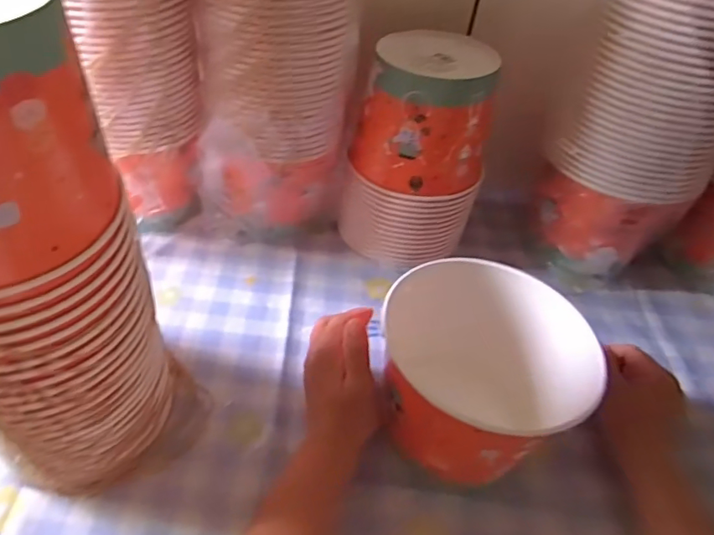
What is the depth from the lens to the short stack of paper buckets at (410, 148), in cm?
61.2
